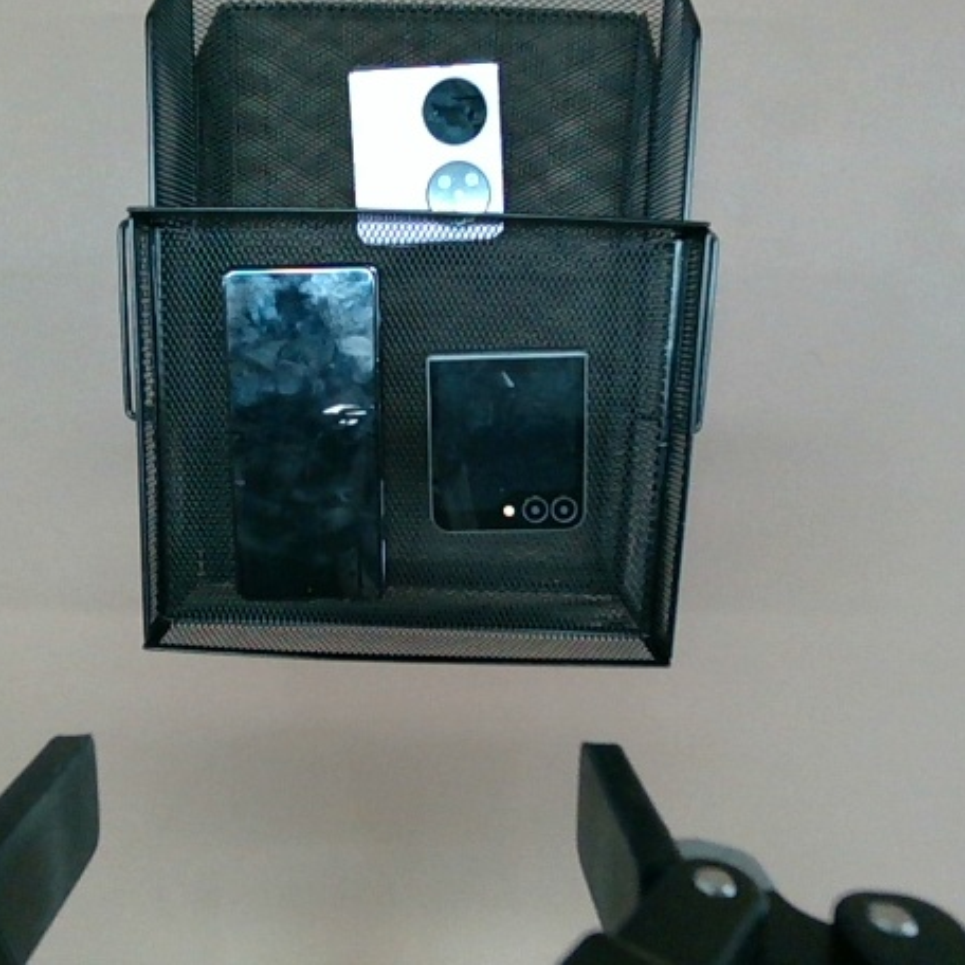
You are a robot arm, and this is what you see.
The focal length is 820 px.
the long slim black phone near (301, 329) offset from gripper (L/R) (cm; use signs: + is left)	3.4
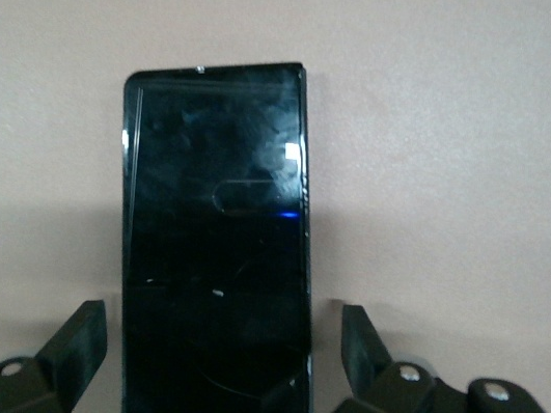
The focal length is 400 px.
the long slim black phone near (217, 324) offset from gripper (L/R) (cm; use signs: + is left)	0.2
